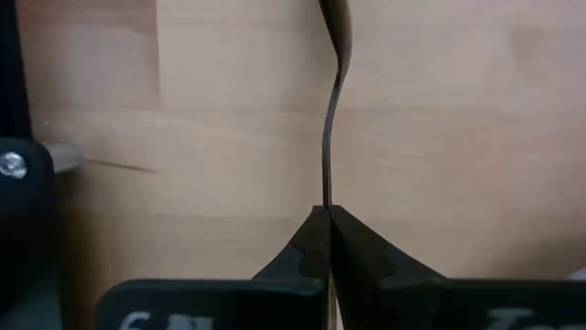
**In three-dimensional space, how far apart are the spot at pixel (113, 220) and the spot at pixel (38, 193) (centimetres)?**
Straight line: 3.8 cm.

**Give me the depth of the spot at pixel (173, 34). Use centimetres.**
It's about 12.3 cm away.

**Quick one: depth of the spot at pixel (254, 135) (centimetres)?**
Maybe 13.1 cm.

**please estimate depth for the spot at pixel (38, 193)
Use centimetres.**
Close to 10.9 cm.

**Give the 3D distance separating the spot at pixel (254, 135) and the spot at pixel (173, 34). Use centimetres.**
Around 5.3 cm, point to point.

